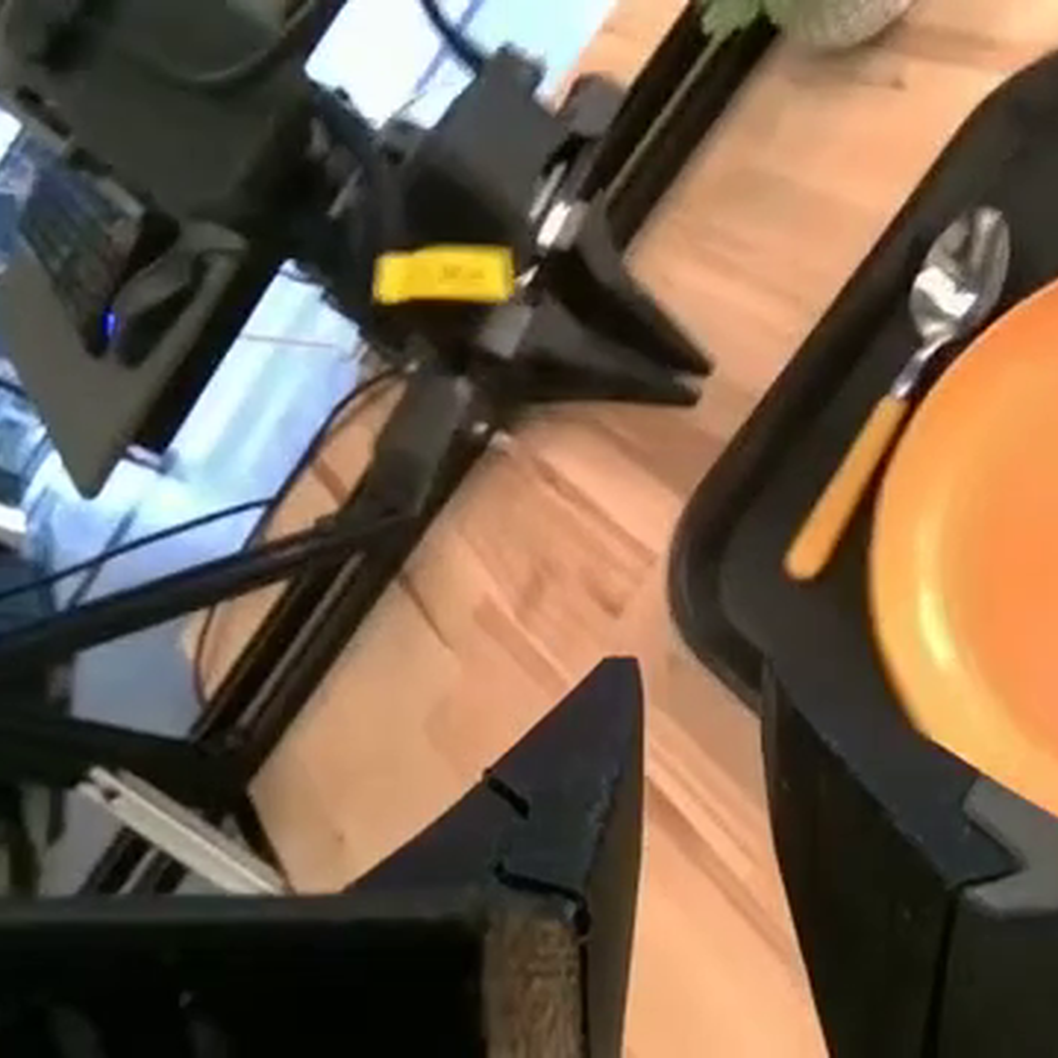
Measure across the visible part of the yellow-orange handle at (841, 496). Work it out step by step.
Actual size ~ 9.9 cm
Endpoints: (796, 576), (898, 398)
Size in the image = sqrt((898 - 796)**2 + (576 - 398)**2) = 205 px
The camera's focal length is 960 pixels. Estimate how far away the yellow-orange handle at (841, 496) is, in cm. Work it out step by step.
Distance from the camera = focal length * actual size / size in the image = 960 * 9.9 / 205 = 46.4 cm
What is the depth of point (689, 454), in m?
0.539
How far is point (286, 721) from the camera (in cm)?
67.1
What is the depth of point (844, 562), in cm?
45.4
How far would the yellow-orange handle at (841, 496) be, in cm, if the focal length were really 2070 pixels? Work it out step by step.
Distance from the camera = focal length * actual size / size in the image = 2070 * 9.9 / 205 = 100.0 cm
